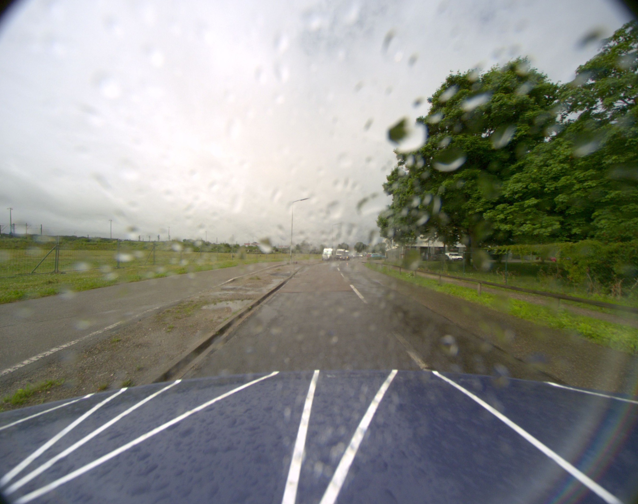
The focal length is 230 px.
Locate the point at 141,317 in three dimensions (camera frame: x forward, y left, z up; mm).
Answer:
(5386, 4187, -1557)

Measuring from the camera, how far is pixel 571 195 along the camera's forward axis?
10.2m

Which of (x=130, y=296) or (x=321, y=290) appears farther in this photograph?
(x=321, y=290)

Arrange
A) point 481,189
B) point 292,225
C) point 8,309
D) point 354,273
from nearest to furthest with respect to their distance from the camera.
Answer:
point 8,309 < point 481,189 < point 354,273 < point 292,225

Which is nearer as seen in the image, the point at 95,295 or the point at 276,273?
the point at 95,295

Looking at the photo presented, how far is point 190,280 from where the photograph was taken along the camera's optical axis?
1173cm

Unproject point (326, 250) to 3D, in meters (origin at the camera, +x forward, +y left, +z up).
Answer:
(47.62, -1.45, 0.23)

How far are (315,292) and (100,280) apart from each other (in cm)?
929

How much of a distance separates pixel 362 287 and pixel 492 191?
9.87 meters

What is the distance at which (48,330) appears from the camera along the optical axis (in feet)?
14.4

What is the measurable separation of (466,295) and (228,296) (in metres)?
8.79

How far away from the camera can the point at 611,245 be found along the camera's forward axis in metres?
7.86

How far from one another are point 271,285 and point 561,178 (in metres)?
15.6

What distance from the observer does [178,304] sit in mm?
6954

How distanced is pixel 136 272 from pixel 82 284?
222 inches

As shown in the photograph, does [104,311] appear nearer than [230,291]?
Yes

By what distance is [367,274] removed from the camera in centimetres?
1688

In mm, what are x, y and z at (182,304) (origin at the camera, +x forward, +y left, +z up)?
(7008, 4196, -1617)

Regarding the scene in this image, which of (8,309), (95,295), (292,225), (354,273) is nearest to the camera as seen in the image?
(8,309)

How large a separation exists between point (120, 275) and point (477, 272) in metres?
24.1

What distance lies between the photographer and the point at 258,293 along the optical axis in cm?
925

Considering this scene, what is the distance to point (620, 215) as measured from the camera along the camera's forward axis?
29.0 feet

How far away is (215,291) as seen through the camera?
30.6 feet
